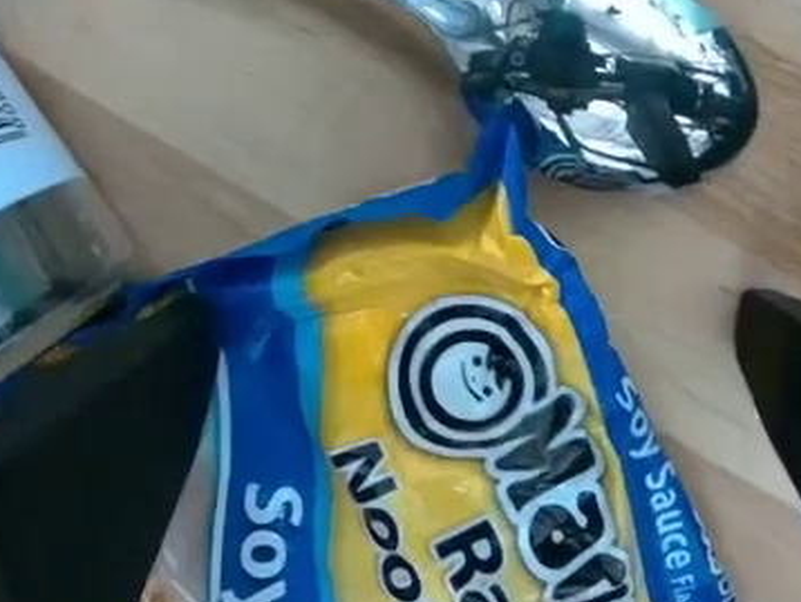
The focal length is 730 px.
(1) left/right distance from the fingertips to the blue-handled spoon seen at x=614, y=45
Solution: 1.3 cm right
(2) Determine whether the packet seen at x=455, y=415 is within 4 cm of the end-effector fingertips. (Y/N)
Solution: Y
